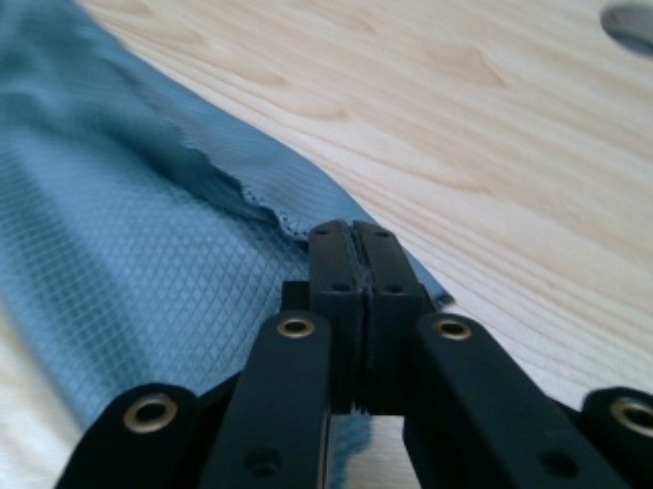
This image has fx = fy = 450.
* **the surface at (64, 449) distance to camera:** 0.12 meters
* **the surface at (558, 247) or the surface at (386, 96) farther away:** the surface at (386, 96)
* **the surface at (72, 147) camera distance:** 0.17 meters
* **lens-to-surface at (243, 247) distance:** 0.14 meters
* **the surface at (70, 392) depth from viewpoint:** 0.11 meters
* **the surface at (143, 318) z-depth:** 0.12 meters
* **Euclidean the surface at (386, 96)–the surface at (64, 449):** 0.17 meters
